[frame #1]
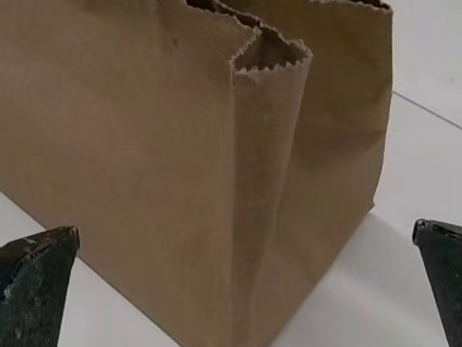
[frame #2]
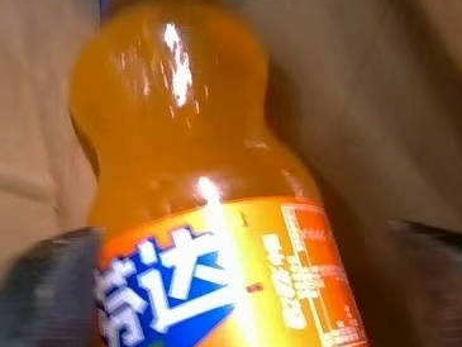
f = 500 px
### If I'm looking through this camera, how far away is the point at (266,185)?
11.2 centimetres

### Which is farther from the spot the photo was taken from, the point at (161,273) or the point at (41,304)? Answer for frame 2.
The point at (161,273)

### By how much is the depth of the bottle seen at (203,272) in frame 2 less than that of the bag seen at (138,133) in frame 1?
5.4 centimetres

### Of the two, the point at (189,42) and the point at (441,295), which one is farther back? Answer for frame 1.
The point at (189,42)

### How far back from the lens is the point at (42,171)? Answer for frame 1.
19.2 centimetres

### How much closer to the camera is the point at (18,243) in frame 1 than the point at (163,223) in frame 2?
2.0 centimetres

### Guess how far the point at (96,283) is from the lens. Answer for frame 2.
9.8 centimetres

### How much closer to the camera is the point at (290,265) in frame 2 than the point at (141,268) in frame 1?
7.3 centimetres

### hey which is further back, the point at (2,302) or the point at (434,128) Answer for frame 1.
The point at (434,128)

